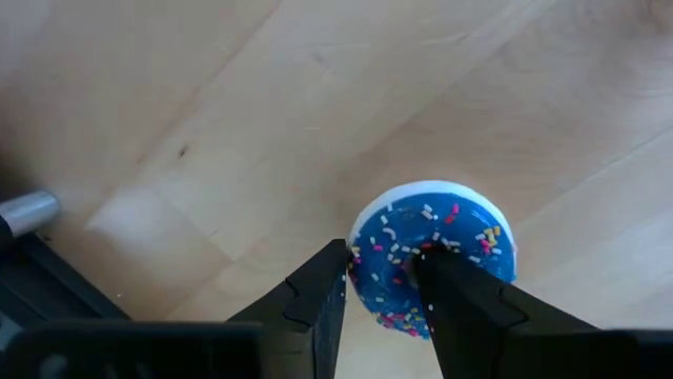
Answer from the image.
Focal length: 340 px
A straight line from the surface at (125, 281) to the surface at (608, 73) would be 16.4 centimeters long.
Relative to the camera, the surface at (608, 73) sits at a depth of 8.9 centimeters.
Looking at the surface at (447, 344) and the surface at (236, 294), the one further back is the surface at (236, 294).
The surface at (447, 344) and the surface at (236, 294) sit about 7.5 centimeters from each other.
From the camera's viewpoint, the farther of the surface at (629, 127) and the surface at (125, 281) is the surface at (125, 281).
